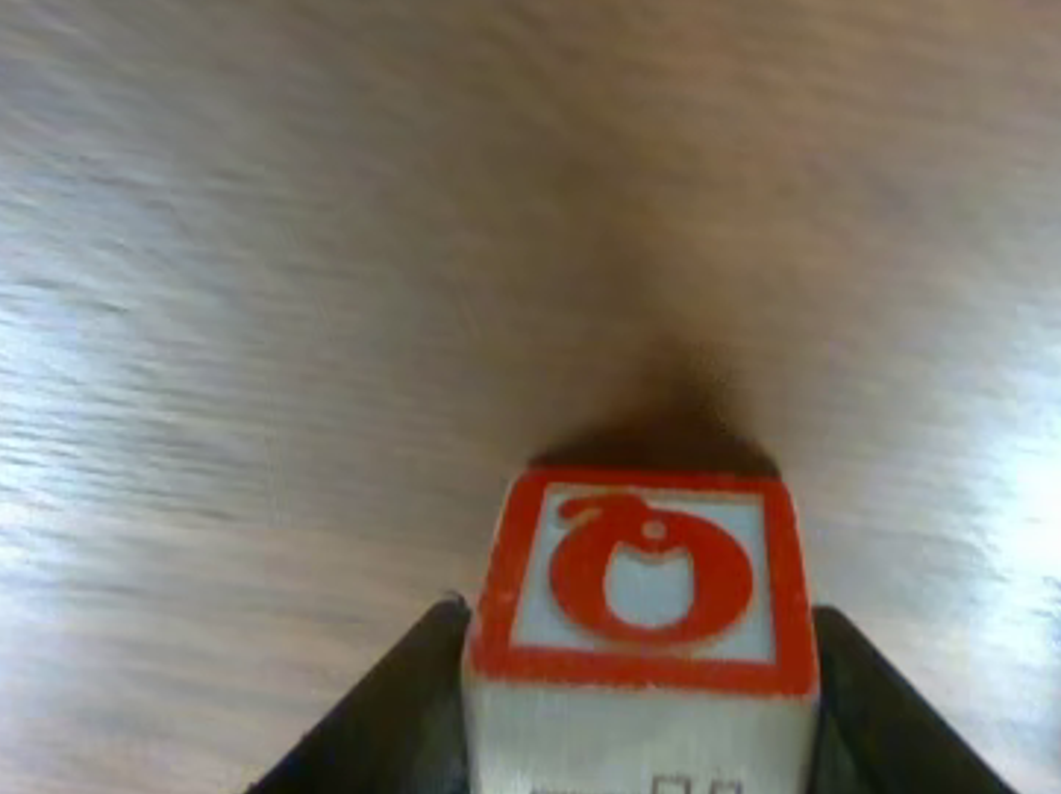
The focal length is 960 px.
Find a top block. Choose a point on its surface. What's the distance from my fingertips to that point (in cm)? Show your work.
Where the fingertips would meet: pixel (630, 652), depth ≈ 9.5 cm
Top block: pixel (645, 580), depth ≈ 8.5 cm
Forward = object depth − fingertip depth = 8.5 − 9.5 = -1.0 cm
Right of the fingertips ≈ 0.1 cm
Down from the fingertips ≈ -1.0 cm
Total distance = √(forward² + right² + down²) = √((-1.0)² + 0.1² + (-1.0)²) = 1.4 cm
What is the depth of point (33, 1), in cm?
8.3
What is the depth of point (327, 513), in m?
0.107
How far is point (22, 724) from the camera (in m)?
0.125
